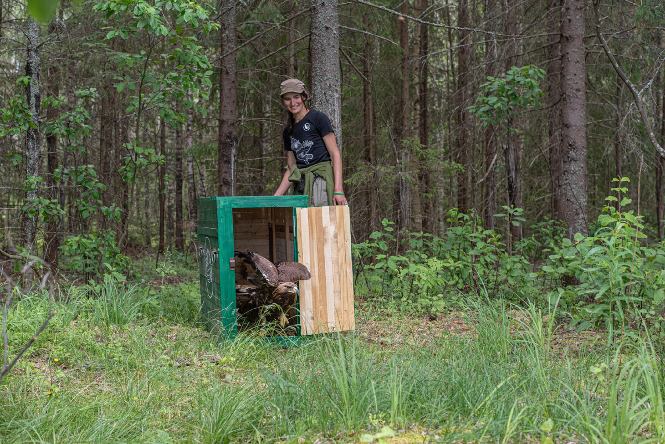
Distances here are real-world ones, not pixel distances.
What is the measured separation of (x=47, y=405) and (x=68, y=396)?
0.65 ft

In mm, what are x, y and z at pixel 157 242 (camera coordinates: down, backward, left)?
(679, -17031, 5793)

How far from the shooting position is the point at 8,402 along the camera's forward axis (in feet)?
9.27

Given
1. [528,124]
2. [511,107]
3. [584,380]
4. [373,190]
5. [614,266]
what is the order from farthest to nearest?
[528,124], [373,190], [511,107], [614,266], [584,380]

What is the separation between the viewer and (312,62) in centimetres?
566

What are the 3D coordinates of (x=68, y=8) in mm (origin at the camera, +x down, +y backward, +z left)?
(-2841, -6844, 3508)

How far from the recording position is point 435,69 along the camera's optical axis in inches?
536

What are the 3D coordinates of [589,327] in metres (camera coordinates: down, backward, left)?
(0.81, -3.97, -1.99)

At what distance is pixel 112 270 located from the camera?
5504 mm

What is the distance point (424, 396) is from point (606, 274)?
2.15 meters

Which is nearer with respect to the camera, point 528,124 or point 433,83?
point 528,124

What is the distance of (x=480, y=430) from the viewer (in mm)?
2201

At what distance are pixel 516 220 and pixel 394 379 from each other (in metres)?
4.54

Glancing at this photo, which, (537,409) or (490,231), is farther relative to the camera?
(490,231)

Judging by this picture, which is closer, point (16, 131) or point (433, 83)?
point (16, 131)

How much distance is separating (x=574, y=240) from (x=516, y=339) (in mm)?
3127

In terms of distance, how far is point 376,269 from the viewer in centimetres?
582

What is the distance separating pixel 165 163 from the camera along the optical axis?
565 inches

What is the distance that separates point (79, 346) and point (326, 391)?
2.28 m

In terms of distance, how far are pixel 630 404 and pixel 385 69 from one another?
9.85 m

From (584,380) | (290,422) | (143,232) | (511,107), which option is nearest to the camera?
(290,422)

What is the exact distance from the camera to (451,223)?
712 cm

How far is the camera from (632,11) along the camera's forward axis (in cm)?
1105
